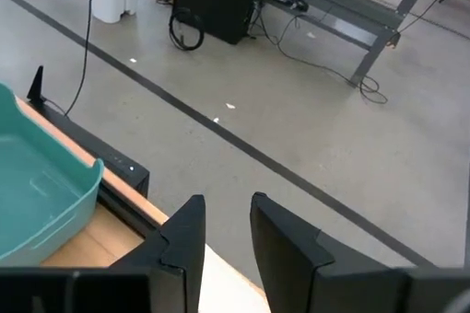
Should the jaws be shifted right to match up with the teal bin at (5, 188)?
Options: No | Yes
No
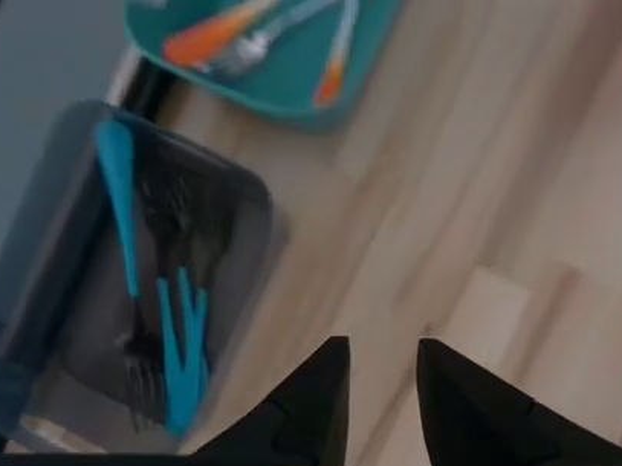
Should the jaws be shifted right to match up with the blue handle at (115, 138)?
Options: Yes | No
No
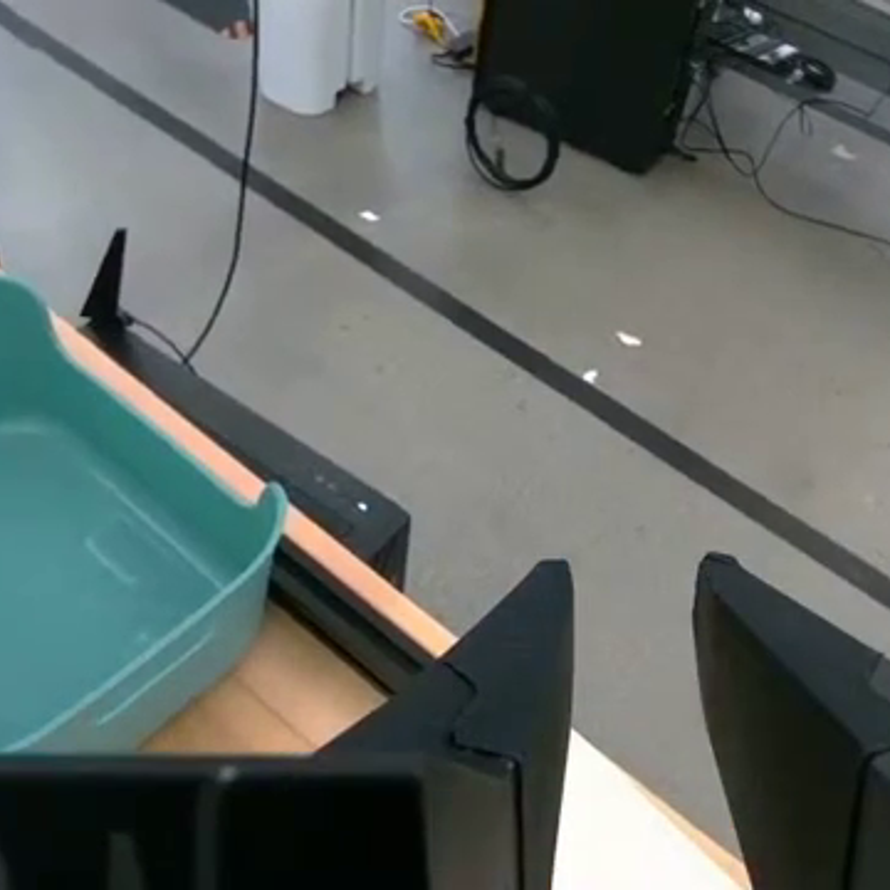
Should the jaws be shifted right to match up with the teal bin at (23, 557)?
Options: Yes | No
No
